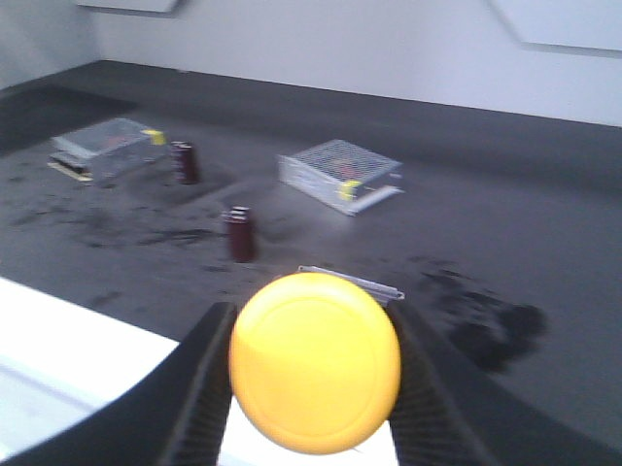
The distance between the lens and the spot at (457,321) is 42.7 centimeters.
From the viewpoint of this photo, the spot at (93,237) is 53.3 centimeters away.
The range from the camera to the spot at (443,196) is 62.3 centimeters.
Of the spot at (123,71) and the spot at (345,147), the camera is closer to the spot at (345,147).
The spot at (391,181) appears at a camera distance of 61.8 centimeters.
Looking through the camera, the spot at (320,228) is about 55.3 centimeters away.
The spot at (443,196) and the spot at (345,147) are 14.6 centimeters apart.
